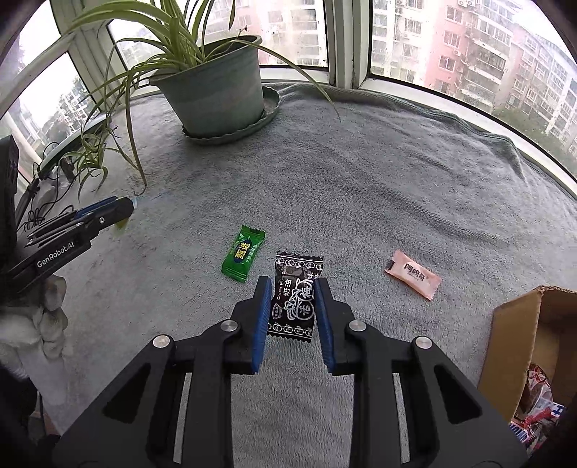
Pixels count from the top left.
The green candy at (237, 264) — real length, in mm? Leave out the unit.

48

Distance from the pink packet at (401, 267) to the black plum-candy packet at (291, 319), in mm? Leave out the unit.

104

